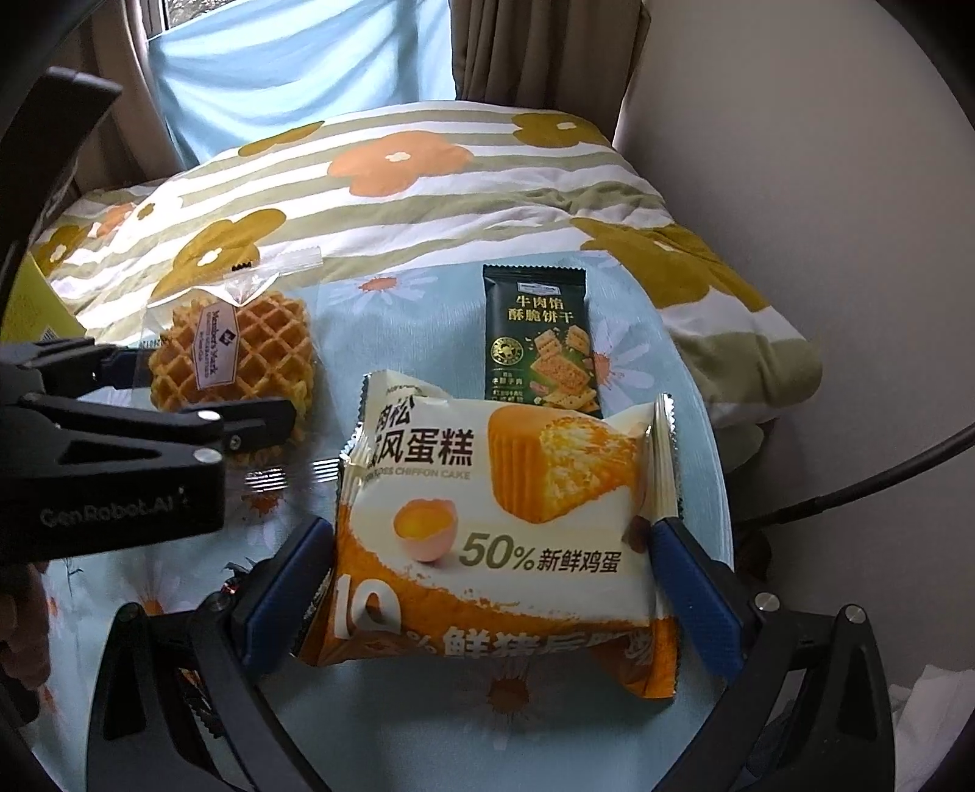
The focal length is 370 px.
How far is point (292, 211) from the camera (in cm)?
51.6
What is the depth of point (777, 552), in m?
0.461
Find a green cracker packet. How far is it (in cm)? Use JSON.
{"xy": [540, 345], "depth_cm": 15.8}
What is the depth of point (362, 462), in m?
0.102
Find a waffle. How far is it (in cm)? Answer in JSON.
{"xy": [275, 356], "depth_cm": 13.4}
